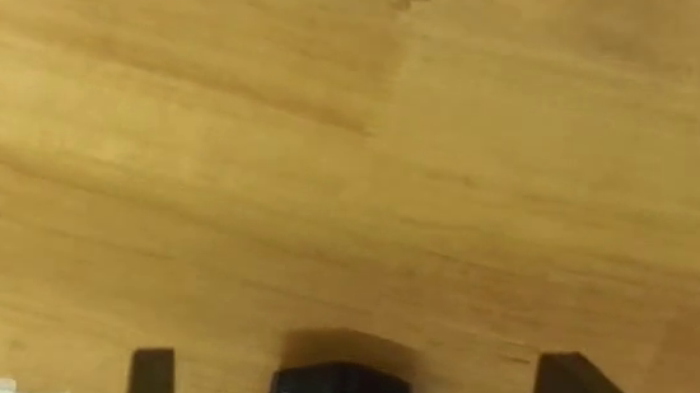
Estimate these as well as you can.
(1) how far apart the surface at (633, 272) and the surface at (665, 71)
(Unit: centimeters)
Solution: Just about 7.4 centimeters.
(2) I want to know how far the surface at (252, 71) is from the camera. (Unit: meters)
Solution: Roughly 0.333 meters from the viewpoint.
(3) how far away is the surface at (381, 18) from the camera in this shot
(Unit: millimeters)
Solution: The camera is 333 millimeters from the surface at (381, 18).
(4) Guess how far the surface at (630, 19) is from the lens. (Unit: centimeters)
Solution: Its depth is about 34.3 centimeters.
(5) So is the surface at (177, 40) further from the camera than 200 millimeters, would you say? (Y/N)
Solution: Y.
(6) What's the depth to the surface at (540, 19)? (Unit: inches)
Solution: The camera is 13.4 inches from the surface at (540, 19).
